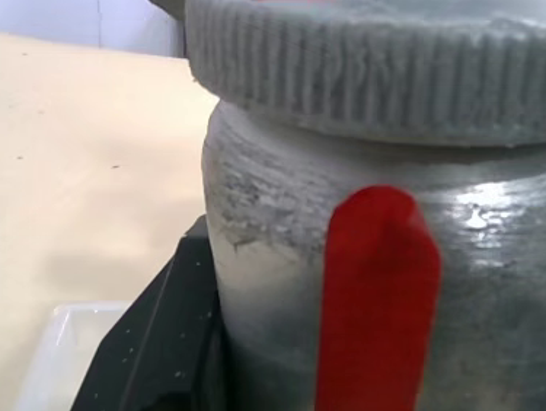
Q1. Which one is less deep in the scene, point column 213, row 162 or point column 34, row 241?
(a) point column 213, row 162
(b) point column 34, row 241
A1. a

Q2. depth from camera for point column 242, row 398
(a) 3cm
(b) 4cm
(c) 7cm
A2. c

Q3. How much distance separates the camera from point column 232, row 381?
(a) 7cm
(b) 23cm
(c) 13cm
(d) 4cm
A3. a

